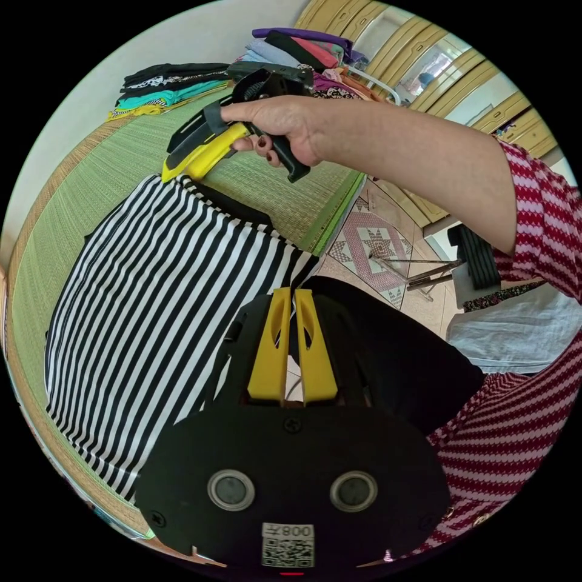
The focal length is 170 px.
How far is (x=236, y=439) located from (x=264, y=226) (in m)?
0.205

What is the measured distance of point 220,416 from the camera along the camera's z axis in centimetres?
4.8

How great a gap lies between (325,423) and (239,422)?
2.9cm

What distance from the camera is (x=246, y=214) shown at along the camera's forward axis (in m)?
0.200

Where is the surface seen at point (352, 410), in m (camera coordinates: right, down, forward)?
(0.021, 0.040, 0.050)

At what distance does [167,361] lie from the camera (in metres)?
0.154

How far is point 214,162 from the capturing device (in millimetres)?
210

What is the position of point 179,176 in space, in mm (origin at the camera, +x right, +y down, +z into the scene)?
(-180, -188, 190)

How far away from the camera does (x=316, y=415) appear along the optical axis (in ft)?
0.162

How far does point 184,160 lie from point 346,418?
354 mm

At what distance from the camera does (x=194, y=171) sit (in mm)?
197

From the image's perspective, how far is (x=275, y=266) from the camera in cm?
18.9

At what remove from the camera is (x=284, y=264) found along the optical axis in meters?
0.189

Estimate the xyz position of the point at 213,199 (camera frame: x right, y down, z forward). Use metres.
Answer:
(-0.111, -0.134, 0.197)

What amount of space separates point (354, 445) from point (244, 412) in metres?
0.038

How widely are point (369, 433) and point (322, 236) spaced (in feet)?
0.733

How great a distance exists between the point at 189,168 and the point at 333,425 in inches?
13.31

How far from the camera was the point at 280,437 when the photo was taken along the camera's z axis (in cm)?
4.3
